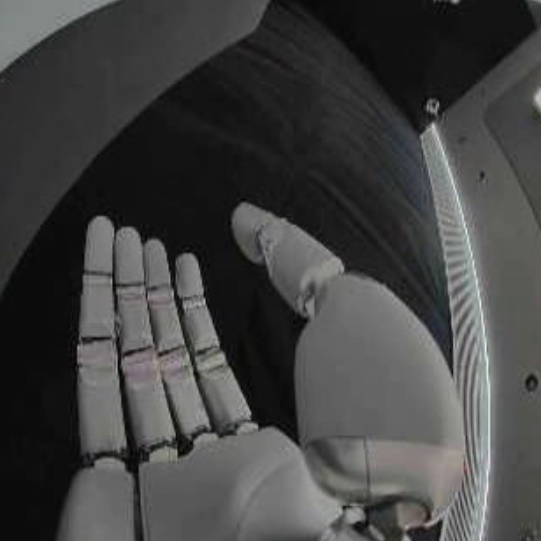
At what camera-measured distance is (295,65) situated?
1.271m

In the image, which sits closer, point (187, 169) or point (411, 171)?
point (187, 169)

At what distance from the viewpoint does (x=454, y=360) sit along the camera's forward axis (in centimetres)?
114.9

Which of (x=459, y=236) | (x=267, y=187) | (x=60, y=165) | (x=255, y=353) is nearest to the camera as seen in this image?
(x=60, y=165)

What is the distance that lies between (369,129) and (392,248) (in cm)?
78.6

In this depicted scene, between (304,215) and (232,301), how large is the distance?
1.388 feet

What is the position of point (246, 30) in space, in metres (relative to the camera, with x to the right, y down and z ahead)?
(-0.061, -0.551, 0.551)

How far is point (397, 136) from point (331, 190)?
133.3 centimetres

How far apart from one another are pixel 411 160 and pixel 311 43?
114.6 cm

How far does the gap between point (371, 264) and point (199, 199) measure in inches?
30.01

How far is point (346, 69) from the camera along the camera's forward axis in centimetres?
171.7

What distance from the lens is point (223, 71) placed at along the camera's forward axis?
935 mm

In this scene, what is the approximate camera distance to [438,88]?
2.060 m

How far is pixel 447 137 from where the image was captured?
2106mm

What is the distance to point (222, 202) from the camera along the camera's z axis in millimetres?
726

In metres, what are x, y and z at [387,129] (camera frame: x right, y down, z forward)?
(0.963, -0.944, 1.711)

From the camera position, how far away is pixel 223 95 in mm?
883

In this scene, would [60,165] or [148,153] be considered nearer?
[60,165]

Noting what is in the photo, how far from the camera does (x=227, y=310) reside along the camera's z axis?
2.048 ft

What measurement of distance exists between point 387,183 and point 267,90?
0.852 m

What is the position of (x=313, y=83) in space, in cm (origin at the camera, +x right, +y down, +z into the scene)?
(27.2, -93.1, 129.9)

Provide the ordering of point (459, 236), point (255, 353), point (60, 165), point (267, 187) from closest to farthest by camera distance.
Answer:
point (60, 165) → point (255, 353) → point (267, 187) → point (459, 236)
